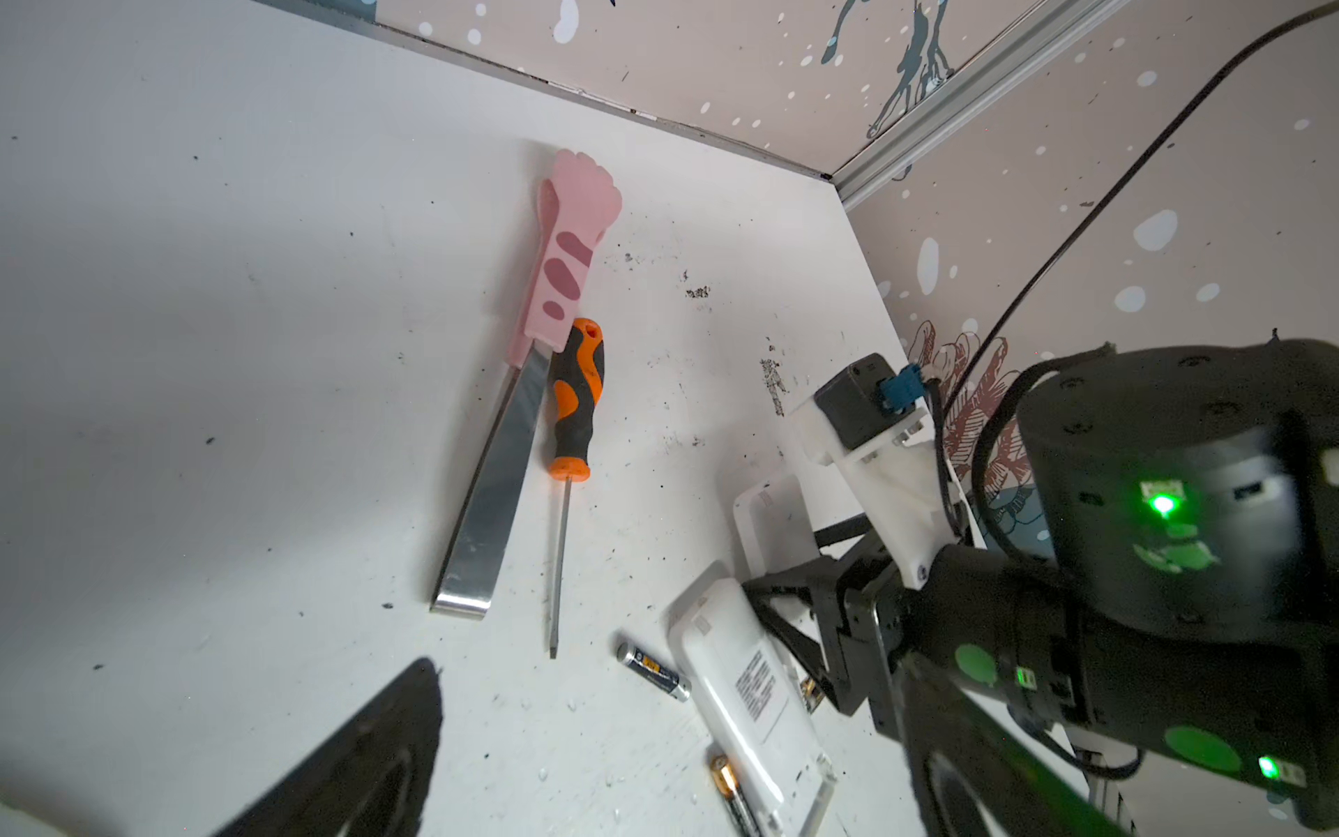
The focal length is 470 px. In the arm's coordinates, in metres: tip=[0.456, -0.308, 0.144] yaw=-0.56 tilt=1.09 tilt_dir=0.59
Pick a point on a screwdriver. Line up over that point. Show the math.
Screwdriver: pixel (579, 364)
Spot straight below the gripper: (461, 679)
Gap right in the image ≈ 0.024 m
Gap up in the image ≈ 0.129 m
Image right, in the arm's axes = (cos(yaw), sin(yaw)) = (cos(-0.56), sin(-0.56)) = (0.847, -0.531)
Image up, in the arm's axes = (-sin(yaw), cos(yaw)) = (0.531, 0.847)
Move = gap right * image right + gap up * image up = 0.024 * (0.847, -0.531) + 0.129 * (0.531, 0.847) = (0.089, 0.097) m
Goal = tip + move = (0.456, -0.308) + (0.089, 0.097) = (0.545, -0.211) m
Distance to move = sqrt(0.089^2 + 0.097^2) = 0.132 m
Lined up already (within 0.02 m)? 0.132 >= 0.02, so no
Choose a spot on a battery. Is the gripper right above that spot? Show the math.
Battery: pixel (634, 658)
Spot straight below the gripper: (461, 679)
Gap right in the image ≈ 0.076 m
Gap up in the image ≈ 0.007 m
Image right, in the arm's axes = (cos(yaw), sin(yaw)) = (cos(-0.56), sin(-0.56)) = (0.847, -0.531)
Image up, in the arm's axes = (-sin(yaw), cos(yaw)) = (0.531, 0.847)
Move = gap right * image right + gap up * image up = 0.076 * (0.847, -0.531) + 0.007 * (0.531, 0.847) = (0.068, -0.034) m
Goal = tip + move = (0.456, -0.308) + (0.068, -0.034) = (0.524, -0.342) m
Distance to move = sqrt(0.068^2 + (-0.034)^2) = 0.076 m
Lined up (within 0.02 m)? 0.076 >= 0.02, so no
